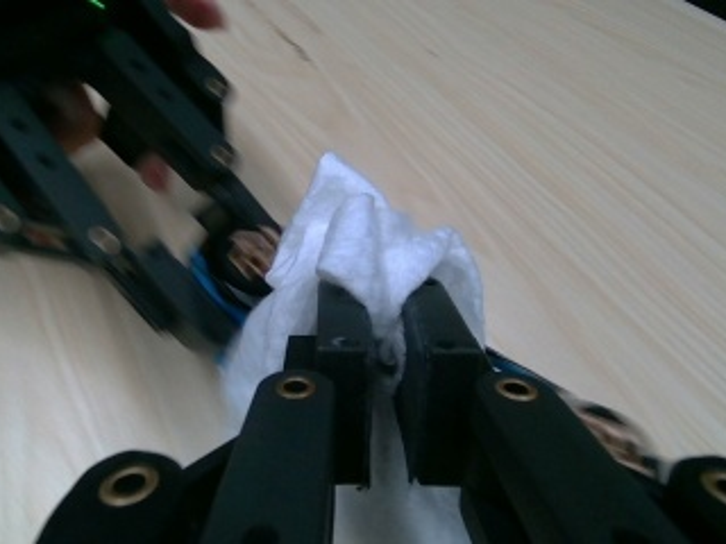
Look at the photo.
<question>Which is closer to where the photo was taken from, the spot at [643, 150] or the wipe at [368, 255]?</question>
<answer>wipe at [368, 255]</answer>
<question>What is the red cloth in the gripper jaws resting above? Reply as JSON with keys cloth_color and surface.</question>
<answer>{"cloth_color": "white, not red", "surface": "light wood-grain tabletop"}</answer>
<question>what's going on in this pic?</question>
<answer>A black gripper is pinching a crumpled white cloth over a pale wood-grain surface, with another black gripper mechanism and some fingers at the upper left.</answer>
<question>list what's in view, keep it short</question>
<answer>Gripper jaws, crumpled cloth, second gripper, part of a hand, wood-grain surface</answer>
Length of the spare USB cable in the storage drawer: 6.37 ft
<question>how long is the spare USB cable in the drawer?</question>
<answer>The spare USB cable is 6.37 ft long.</answer>
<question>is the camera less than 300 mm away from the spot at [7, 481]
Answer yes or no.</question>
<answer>yes</answer>
